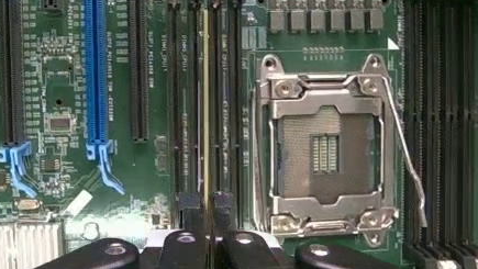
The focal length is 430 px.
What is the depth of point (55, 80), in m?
0.214
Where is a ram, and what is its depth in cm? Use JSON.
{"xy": [207, 114], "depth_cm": 21.3}
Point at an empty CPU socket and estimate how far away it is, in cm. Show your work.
Position in the image: (323, 152)
Edge pixels: (325, 75), (327, 234)
Size in pixels = sqrt((327 - 325)^2 + (234 - 75)^2) = 159 px
Real size ≈ 8.2 cm
Depth = focal length * real size / size in pixels = 430 * 8.2 / 159 = 22.2 cm
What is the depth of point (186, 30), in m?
0.217
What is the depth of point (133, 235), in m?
0.220
